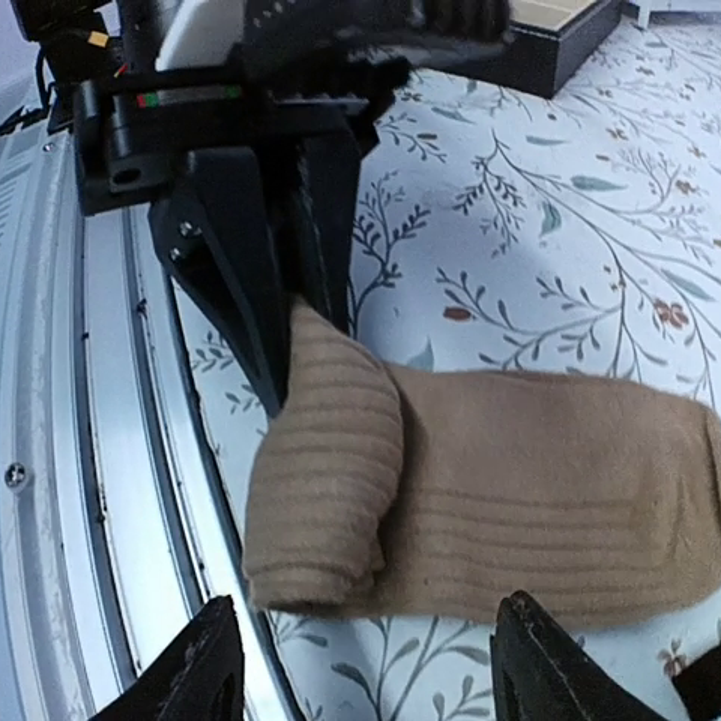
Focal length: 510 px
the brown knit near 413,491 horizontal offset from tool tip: right by 13 millimetres
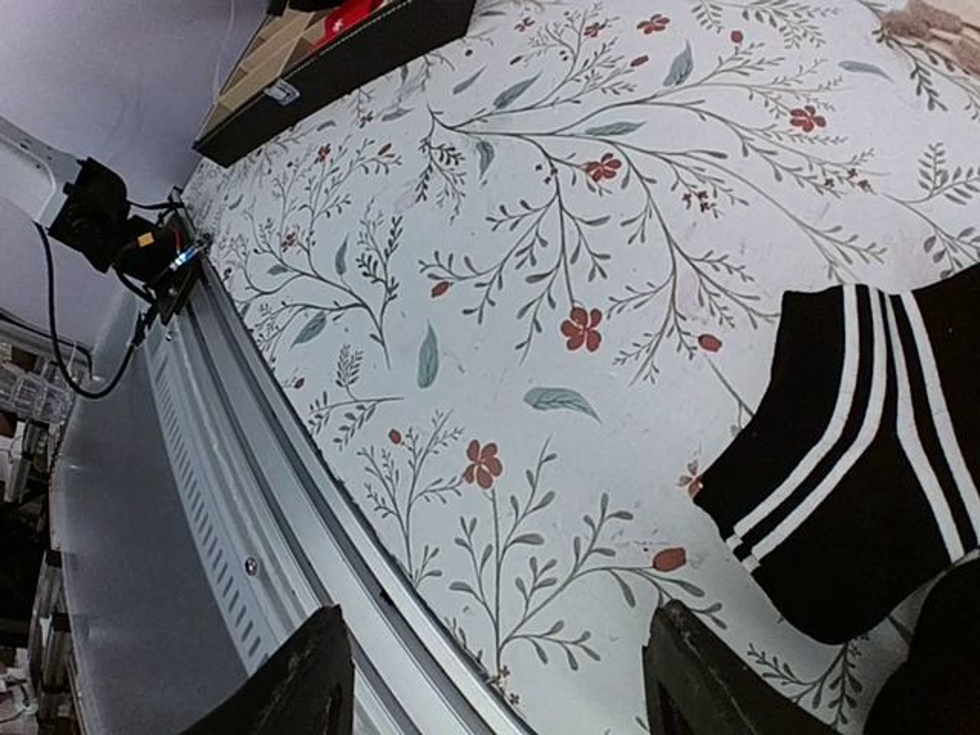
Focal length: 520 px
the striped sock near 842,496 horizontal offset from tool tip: right by 93 millimetres
